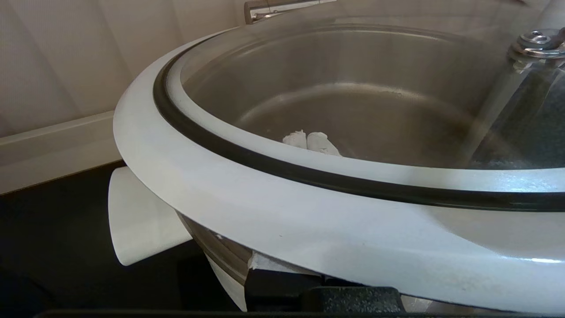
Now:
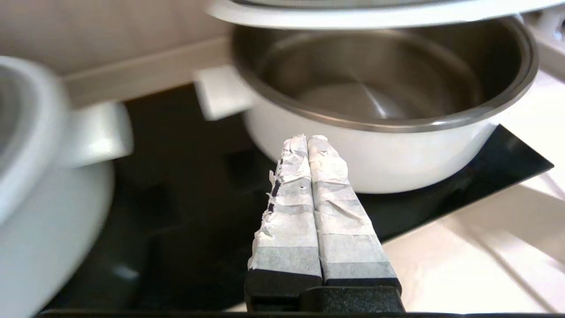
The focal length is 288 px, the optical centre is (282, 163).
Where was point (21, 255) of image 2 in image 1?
out of view
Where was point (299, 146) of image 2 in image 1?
moved
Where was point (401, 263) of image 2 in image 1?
out of view
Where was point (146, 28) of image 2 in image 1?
[93, 83]
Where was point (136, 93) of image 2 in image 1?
[74, 167]
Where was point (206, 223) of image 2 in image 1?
out of view
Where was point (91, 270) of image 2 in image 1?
out of view
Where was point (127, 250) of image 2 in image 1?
out of view
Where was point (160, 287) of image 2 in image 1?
out of view
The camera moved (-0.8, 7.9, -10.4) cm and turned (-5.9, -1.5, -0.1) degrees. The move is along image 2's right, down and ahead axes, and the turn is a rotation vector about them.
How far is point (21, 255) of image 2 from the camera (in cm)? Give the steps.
Match in image 1: out of view, so can't triangulate
Estimated depth: about 23.6 cm
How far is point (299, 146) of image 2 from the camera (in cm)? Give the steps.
Match in image 1: it moved, so can't triangulate
Estimated depth: about 12.2 cm
